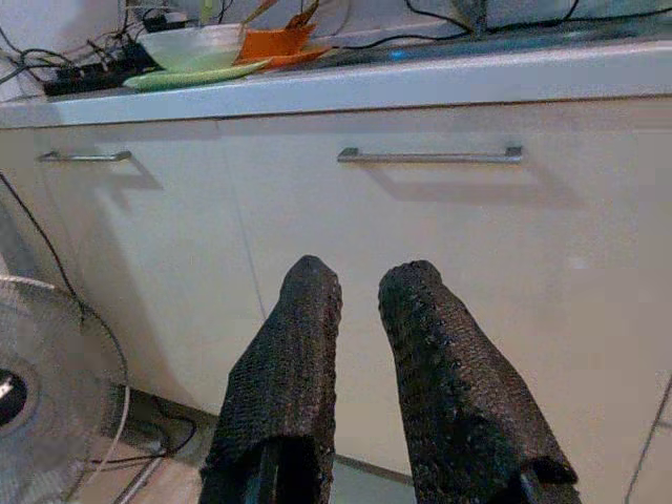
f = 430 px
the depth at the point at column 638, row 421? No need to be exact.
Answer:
Depth: 0.51 m.
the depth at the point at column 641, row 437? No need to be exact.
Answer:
Depth: 0.52 m.
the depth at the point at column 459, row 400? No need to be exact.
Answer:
Depth: 0.06 m.
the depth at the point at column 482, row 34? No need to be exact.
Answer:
Depth: 0.83 m.
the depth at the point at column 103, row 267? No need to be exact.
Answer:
Depth: 0.86 m.
